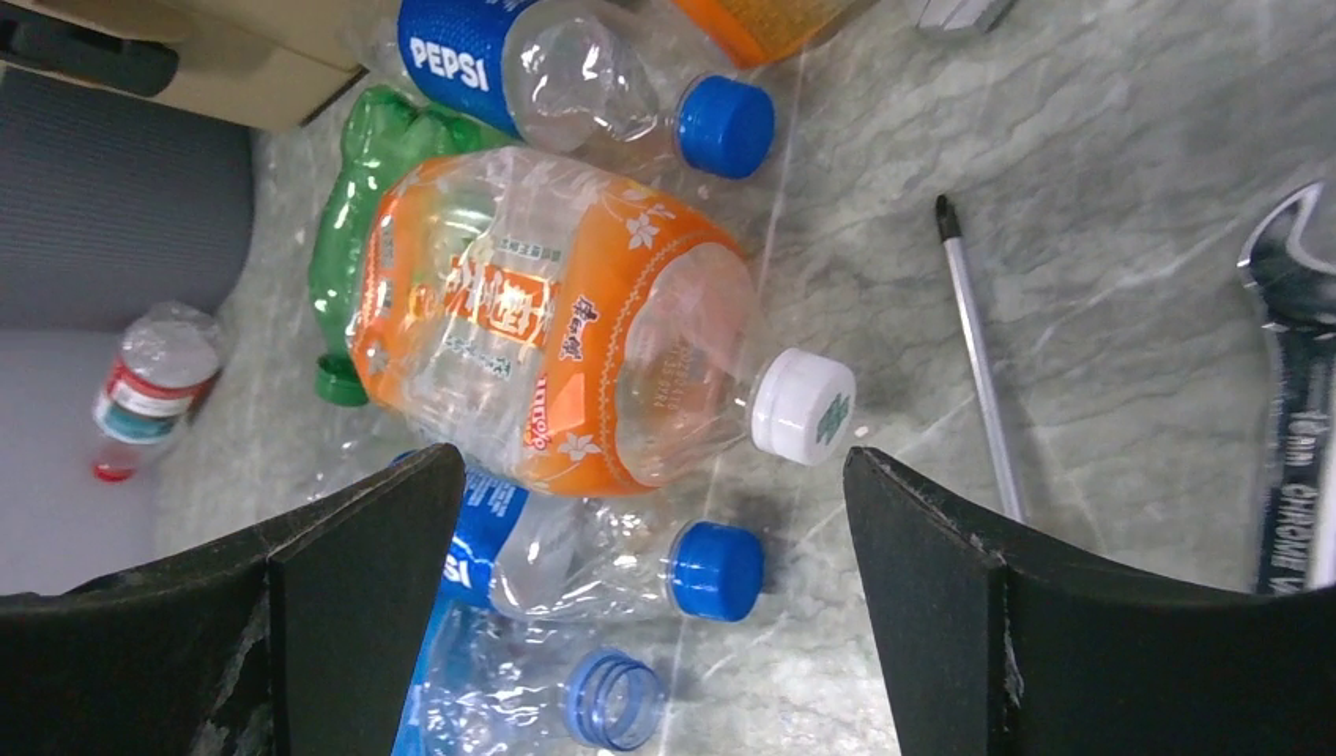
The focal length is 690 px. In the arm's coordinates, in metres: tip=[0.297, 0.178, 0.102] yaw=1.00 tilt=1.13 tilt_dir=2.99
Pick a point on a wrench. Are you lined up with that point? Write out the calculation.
Wrench: at (1287, 276)
Spot straight below the gripper: (771, 457)
Offset right in the image ≈ 0.109 m
Offset up in the image ≈ 0.041 m
Image right, in the arm's axes = (cos(yaw), sin(yaw)) = (cos(1.00), sin(1.00)) = (0.540, 0.841)
Image up, in the arm's axes = (-sin(yaw), cos(yaw)) = (-0.841, 0.540)
Move = offset right × image right + offset up × image up = 0.109 × (0.540, 0.841) + 0.041 × (-0.841, 0.540) = (0.024, 0.114) m
Target = tip + move = (0.297, 0.178) + (0.024, 0.114) = (0.321, 0.292) m
Distance to move = √(0.024² + 0.114²) = 0.116 m
Lined up (within 0.02 m)? 0.116 ≥ 0.02, so no
